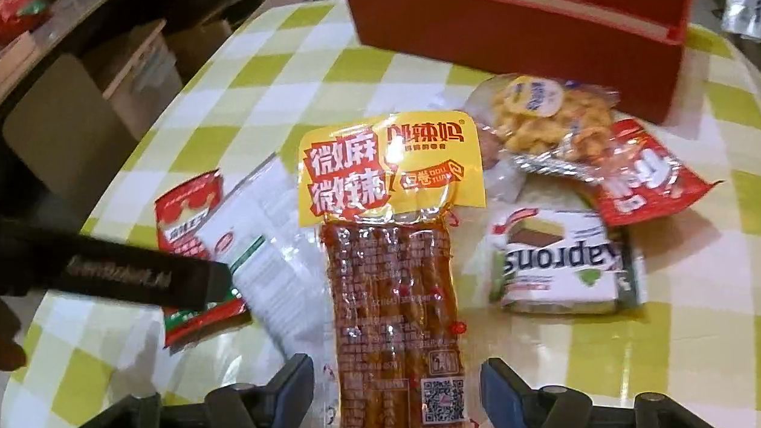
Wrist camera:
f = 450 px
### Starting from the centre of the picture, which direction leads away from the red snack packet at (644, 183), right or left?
left

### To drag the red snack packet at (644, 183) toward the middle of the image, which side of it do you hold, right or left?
left

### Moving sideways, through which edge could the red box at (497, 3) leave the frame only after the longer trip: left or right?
left

